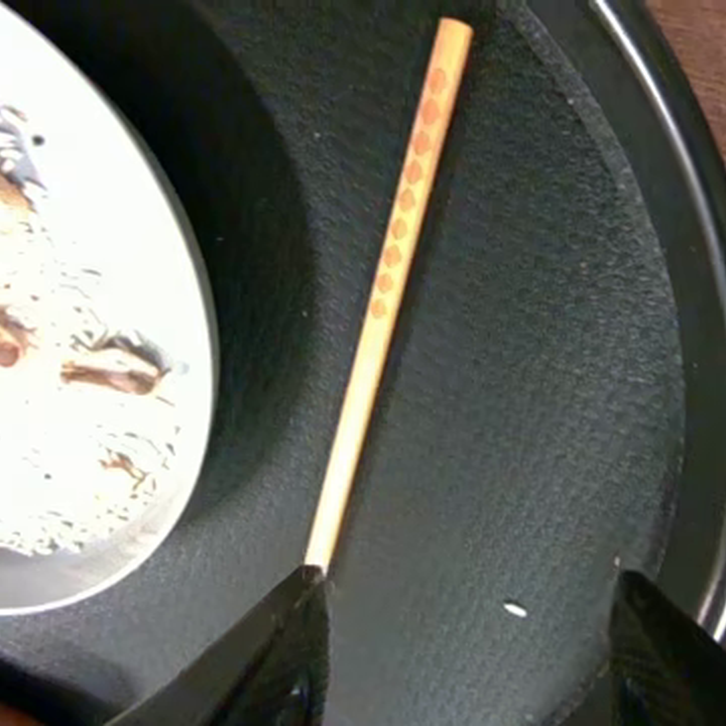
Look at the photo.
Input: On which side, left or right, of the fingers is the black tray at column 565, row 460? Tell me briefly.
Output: Right, as far as I can tell.
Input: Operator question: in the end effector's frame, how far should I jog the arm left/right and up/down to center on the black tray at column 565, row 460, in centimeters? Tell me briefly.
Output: You'd move 3.0 centimetres right and 3.1 centimetres down.
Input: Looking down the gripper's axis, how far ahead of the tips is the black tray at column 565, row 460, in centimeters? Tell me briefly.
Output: Something like 8.5 centimetres.
